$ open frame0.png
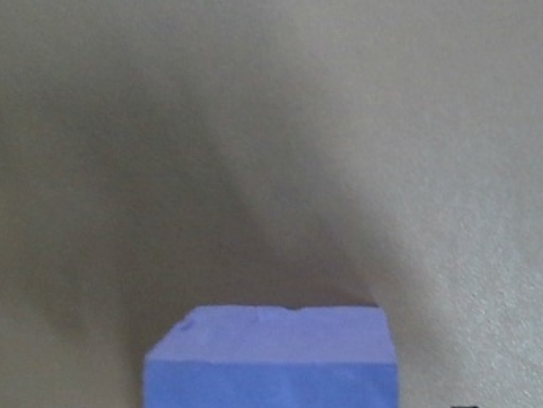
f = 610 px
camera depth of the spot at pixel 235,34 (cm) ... 19.3
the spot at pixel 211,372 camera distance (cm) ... 14.4
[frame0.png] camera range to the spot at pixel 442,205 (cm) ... 19.0
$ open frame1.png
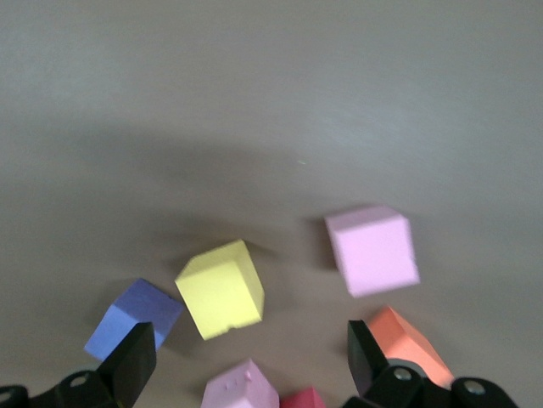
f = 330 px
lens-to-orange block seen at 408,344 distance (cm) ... 29.9
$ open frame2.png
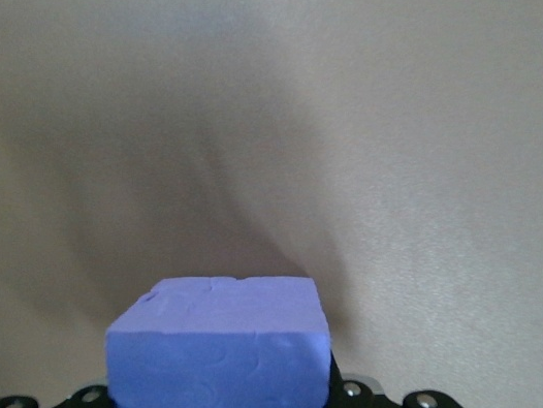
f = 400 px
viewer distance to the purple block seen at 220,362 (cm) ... 10.2
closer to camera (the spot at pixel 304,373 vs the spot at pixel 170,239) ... spot at pixel 304,373
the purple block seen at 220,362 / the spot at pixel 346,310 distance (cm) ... 7.1
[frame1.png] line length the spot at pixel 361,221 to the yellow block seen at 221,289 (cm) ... 13.8
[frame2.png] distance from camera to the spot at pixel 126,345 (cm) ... 10.2
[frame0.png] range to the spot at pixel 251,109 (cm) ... 19.4
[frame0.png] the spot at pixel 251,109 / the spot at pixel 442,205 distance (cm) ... 6.8
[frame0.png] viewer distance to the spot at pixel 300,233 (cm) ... 19.5
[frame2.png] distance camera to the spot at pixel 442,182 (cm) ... 15.4
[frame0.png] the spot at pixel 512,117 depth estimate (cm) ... 18.6
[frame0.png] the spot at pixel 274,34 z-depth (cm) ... 19.2
